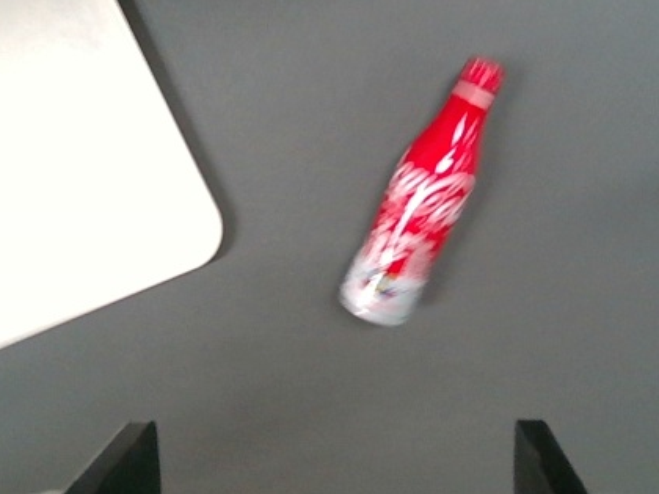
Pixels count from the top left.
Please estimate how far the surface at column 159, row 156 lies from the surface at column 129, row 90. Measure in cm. Just about 5.0 cm.
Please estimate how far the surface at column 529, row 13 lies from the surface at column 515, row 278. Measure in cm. Just about 19.0 cm.
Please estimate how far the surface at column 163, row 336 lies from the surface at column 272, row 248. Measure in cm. Just about 11.4 cm.
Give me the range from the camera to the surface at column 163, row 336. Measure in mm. Around 486 mm.
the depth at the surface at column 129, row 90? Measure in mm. 435 mm, roughly.
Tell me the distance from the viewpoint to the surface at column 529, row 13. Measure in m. 0.398 m or so.
